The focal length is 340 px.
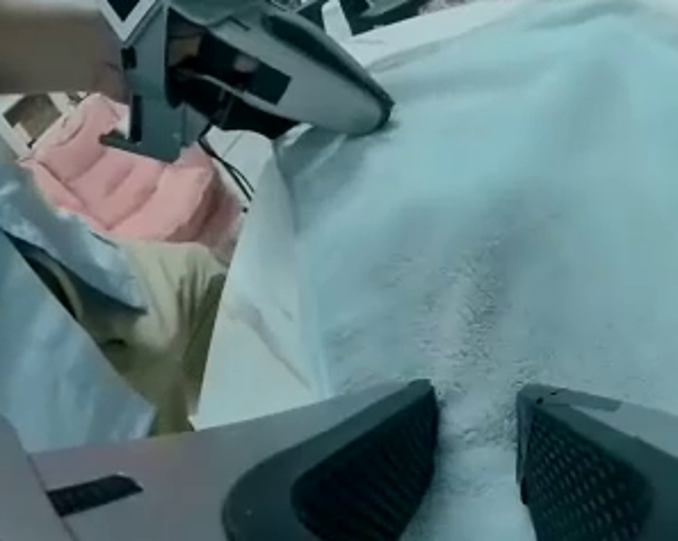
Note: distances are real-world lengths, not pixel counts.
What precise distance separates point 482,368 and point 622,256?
6.8cm

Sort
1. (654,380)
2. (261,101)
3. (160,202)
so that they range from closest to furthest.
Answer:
(654,380) → (261,101) → (160,202)

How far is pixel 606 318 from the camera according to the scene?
96 millimetres

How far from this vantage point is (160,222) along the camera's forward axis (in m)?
1.201

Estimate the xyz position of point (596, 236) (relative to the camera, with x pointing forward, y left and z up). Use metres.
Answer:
(0.106, -0.096, 0.011)

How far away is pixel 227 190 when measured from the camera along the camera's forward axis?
50.43 inches

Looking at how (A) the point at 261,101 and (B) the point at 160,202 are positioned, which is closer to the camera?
(A) the point at 261,101

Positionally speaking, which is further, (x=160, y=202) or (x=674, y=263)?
(x=160, y=202)

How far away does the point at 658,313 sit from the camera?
0.279 ft

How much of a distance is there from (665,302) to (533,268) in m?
0.052

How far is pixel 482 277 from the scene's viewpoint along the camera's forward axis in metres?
0.135

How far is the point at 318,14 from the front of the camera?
40.00 inches

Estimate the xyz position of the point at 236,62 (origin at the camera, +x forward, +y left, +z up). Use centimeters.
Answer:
(16.9, 6.0, 10.3)

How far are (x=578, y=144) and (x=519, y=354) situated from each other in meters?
0.114

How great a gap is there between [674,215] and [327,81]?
0.184m

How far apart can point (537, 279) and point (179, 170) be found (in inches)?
54.96

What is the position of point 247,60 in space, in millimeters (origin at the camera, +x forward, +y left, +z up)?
(166, 53, 103)

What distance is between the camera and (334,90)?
0.180 m

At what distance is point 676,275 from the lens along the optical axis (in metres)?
0.084

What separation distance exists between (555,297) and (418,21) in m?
0.417

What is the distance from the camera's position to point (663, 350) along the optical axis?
0.081 m

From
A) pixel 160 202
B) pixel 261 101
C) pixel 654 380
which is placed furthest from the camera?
pixel 160 202

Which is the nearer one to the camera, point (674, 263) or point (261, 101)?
point (674, 263)
